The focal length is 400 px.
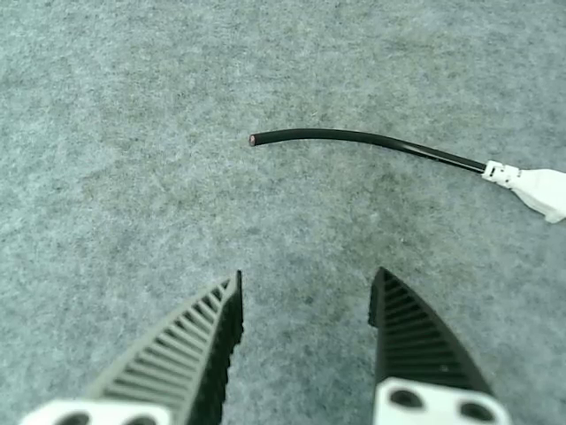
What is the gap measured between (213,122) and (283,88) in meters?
0.045

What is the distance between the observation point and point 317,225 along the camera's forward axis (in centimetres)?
19.1

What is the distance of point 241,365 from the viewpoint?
0.544 feet

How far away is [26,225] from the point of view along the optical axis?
0.638ft

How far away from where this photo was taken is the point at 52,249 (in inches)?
7.44

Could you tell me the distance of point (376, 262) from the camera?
0.599ft

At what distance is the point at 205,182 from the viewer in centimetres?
20.2

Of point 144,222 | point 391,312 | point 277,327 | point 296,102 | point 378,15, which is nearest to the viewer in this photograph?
point 391,312

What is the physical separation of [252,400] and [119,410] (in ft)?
0.323

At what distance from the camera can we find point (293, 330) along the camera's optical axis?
17.1 cm

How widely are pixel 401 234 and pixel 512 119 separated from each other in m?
0.093

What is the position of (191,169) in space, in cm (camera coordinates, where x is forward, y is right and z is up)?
(20.5, -4.6, 2.2)

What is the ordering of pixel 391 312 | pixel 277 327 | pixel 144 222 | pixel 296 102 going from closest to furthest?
pixel 391 312
pixel 277 327
pixel 144 222
pixel 296 102

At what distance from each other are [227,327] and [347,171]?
4.74 inches

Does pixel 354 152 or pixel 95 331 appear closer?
pixel 95 331

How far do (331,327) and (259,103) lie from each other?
0.413 ft

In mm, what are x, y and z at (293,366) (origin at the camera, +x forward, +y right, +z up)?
(165, 5, -63)

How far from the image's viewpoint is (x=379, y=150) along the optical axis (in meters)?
0.207

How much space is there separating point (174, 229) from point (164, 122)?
0.211 ft

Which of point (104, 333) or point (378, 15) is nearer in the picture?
point (104, 333)

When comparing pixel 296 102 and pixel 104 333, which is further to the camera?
pixel 296 102

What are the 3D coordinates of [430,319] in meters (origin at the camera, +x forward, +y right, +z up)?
(0.103, 0.038, -0.027)

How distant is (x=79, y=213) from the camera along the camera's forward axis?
0.644ft
